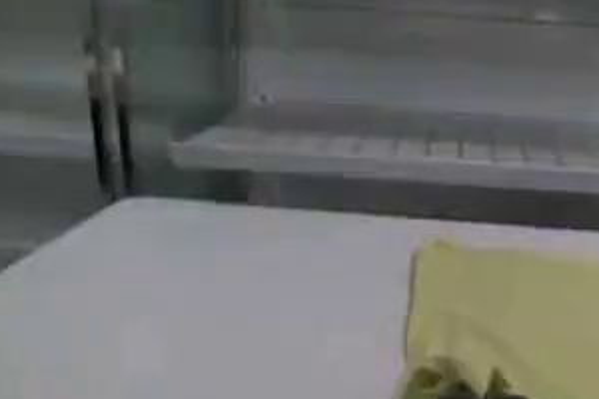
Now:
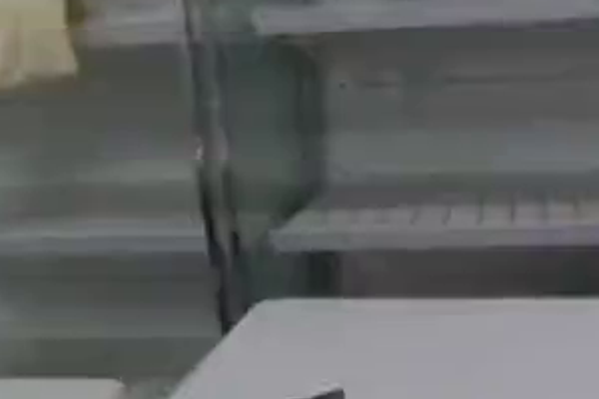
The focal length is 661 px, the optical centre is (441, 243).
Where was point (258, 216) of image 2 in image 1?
[156, 126]
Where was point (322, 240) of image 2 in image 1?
[224, 157]
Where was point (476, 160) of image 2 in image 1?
[399, 95]
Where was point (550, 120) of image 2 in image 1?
[478, 61]
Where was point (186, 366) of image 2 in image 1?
hidden
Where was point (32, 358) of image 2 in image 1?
out of view
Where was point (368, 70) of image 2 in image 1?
out of view
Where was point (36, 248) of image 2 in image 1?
out of view
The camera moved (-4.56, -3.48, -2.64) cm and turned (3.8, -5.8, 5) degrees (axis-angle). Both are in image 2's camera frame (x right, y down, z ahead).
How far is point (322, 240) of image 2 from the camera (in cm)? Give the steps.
Same point in image 1: (224, 157)
Lens distortion: small
Without the rotation = (224, 157) rotated by (-3.8, 5.8, -5) degrees = (292, 219)
Shift in x = 292 - 322 = -30 px
Pixels from centre = 292 - 441 = -149 px
Depth = (focal length * move right - pixels from centre * move ahead) / shift = (661 * (-4.56) - (-149) * (-2.64)) / (-30) = (-3014.16 - 393.36) / (-30) = -3407.52 / (-30) = 113.6 cm
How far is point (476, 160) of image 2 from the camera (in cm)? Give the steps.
Same point in image 1: (399, 95)
Lens distortion: small
Without the rotation = (399, 95) rotated by (-3.8, 5.8, -5) degrees = (455, 142)
Shift in x = 455 - 476 = -21 px
Pixels from centre = 455 - 441 = 14 px
Depth = (focal length * move right - pixels from centre * move ahead) / shift = (661 * (-4.56) - 14 * (-2.64)) / (-21) = (-3014.16 - (-36.96)) / (-21) = -2977.2 / (-21) = 141.8 cm
